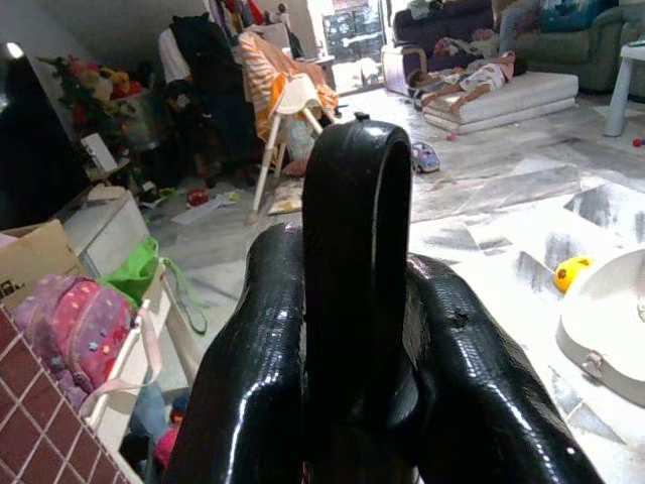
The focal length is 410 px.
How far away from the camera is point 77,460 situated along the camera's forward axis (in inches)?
19.39

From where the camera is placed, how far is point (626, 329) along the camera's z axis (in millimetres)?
989

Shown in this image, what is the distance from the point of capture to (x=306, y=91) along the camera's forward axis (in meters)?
1.833

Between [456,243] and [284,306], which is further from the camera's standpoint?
[456,243]

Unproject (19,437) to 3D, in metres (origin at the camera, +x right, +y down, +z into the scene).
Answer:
(-0.308, 0.198, 0.413)

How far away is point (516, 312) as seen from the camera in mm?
1174

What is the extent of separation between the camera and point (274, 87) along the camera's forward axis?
5.968 ft

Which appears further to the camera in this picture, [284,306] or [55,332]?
[55,332]

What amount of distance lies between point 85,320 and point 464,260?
1.160 meters

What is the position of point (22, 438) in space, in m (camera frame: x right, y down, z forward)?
(-0.309, 0.201, 0.418)

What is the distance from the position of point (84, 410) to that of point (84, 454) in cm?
15.3

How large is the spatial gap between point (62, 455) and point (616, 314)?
1171 mm

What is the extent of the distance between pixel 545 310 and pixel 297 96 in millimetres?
1320

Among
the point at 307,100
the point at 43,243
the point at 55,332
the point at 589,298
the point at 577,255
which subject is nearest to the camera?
the point at 55,332

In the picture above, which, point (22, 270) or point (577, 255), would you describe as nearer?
point (22, 270)

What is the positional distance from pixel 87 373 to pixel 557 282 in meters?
1.209

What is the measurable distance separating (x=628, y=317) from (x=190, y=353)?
1114 mm

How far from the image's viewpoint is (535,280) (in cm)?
126.3

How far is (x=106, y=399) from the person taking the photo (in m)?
0.683

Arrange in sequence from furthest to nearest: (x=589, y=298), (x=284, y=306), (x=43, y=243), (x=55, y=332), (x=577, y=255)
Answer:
(x=577, y=255), (x=589, y=298), (x=43, y=243), (x=55, y=332), (x=284, y=306)

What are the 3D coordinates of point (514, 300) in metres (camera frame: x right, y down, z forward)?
(0.562, 0.177, 1.211)

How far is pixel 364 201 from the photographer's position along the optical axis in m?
0.061

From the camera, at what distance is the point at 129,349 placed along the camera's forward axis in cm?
77.6
